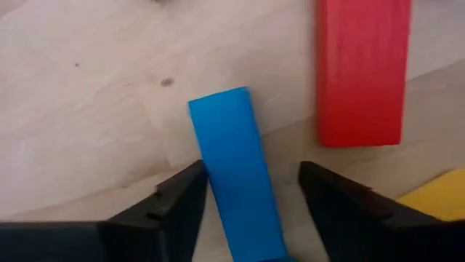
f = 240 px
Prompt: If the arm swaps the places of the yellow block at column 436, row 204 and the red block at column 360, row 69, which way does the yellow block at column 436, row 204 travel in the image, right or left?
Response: left

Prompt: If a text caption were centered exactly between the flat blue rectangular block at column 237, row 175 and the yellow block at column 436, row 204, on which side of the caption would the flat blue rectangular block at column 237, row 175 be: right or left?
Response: left

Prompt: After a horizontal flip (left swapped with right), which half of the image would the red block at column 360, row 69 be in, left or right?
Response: left

